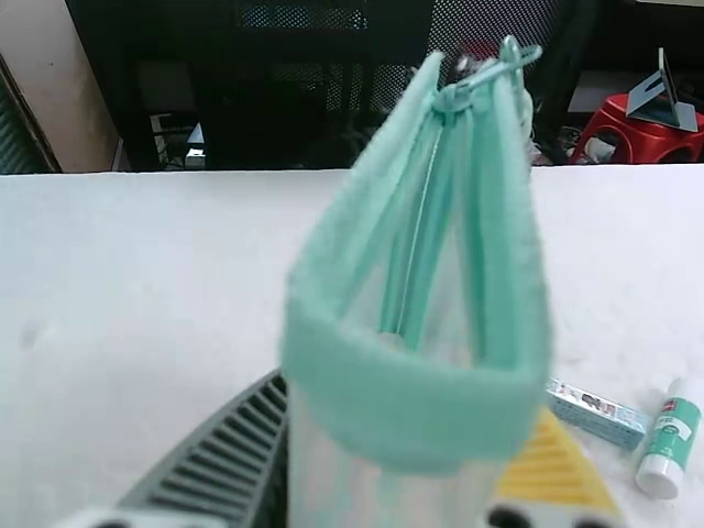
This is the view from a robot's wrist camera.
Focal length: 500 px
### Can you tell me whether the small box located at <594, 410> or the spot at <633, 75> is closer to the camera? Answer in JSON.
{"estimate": "small box located at <594, 410>"}

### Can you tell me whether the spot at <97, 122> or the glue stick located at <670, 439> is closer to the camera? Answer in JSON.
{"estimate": "glue stick located at <670, 439>"}

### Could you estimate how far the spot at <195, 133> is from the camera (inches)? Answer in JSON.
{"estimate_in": 28.6}

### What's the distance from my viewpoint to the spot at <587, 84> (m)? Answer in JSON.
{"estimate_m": 1.717}

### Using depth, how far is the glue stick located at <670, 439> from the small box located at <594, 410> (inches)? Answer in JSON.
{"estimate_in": 1.5}

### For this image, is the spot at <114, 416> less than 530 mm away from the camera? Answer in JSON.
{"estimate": true}

